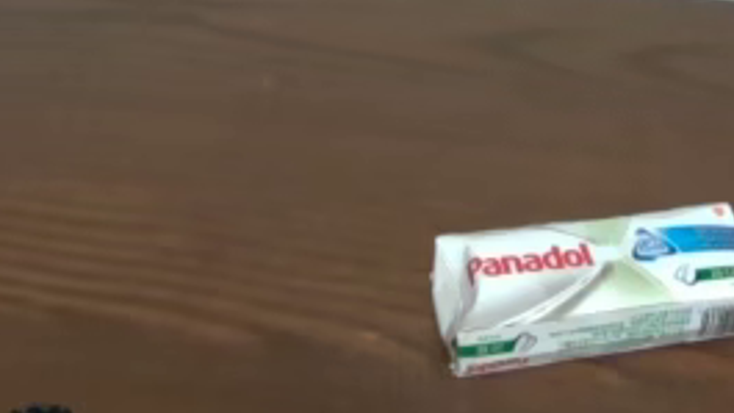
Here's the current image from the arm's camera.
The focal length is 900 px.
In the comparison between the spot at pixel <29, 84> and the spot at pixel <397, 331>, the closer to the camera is the spot at pixel <397, 331>.
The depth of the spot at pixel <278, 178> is 41.8 cm.
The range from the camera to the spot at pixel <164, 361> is 33.2 cm.
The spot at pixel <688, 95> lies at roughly 47.2 cm from the camera.
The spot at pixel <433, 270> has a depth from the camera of 36.6 cm.
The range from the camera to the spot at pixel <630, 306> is 31.1 cm.
